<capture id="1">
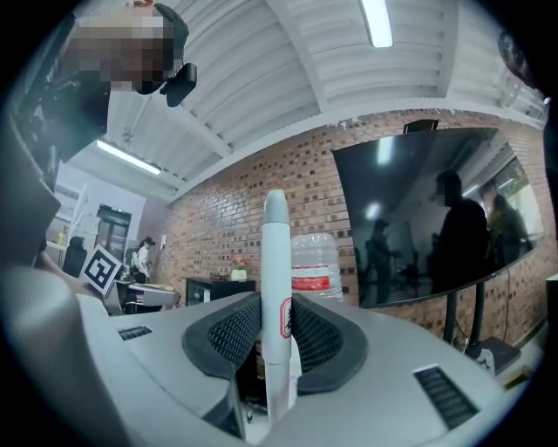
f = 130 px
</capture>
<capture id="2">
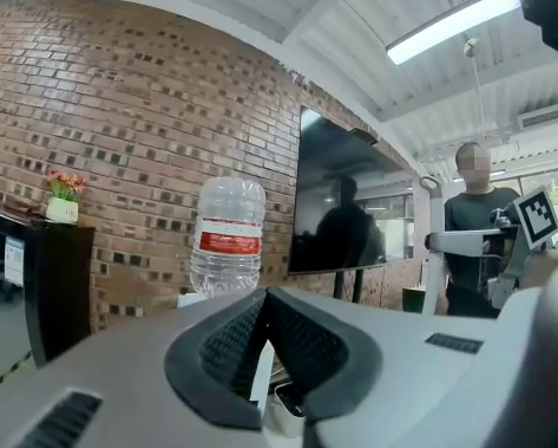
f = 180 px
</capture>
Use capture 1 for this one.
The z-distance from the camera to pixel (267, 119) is 1.584 m.
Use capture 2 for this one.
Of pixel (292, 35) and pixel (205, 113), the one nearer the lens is pixel (205, 113).
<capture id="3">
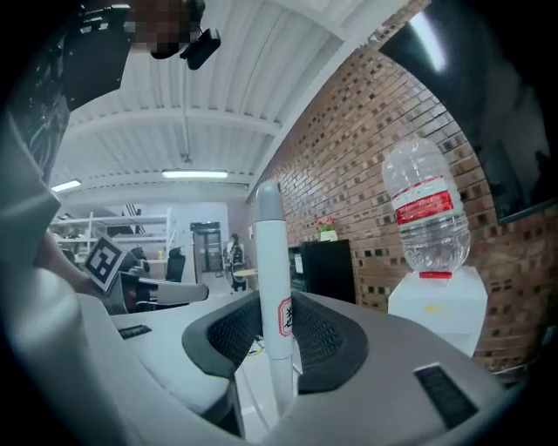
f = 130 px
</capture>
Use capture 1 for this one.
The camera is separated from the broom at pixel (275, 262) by 0.086 m.
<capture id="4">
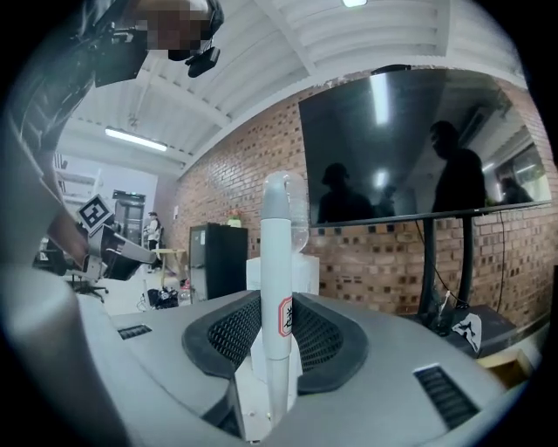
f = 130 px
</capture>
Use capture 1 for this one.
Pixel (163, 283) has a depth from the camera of 1.948 m.
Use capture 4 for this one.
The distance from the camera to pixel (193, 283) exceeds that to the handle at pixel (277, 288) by 0.922 m.
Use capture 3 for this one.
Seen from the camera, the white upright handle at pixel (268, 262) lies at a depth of 0.087 m.
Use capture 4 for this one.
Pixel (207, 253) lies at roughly 0.900 m from the camera.
